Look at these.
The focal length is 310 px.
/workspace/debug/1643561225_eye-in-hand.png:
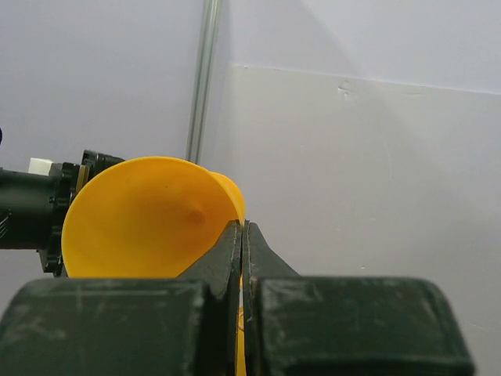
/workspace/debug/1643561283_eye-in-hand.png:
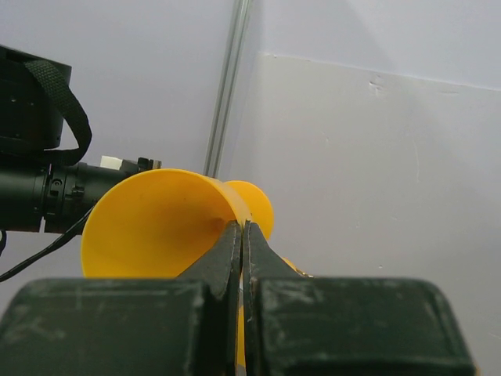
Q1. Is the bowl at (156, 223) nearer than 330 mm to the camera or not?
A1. Yes.

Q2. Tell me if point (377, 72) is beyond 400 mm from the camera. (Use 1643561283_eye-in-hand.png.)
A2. Yes.

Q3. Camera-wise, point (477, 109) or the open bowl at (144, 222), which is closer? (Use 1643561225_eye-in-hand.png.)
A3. The open bowl at (144, 222).

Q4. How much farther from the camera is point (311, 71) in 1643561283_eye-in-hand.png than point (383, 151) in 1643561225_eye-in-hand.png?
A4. 94 mm.

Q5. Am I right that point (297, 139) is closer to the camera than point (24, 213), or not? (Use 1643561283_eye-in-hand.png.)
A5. No.

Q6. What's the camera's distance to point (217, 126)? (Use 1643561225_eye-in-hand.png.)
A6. 787 mm.

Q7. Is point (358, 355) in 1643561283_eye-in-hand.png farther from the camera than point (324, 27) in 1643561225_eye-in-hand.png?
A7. No.

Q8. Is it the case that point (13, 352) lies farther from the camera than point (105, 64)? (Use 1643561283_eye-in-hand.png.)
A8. No.

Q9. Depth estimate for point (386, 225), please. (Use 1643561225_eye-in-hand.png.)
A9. 571 mm.

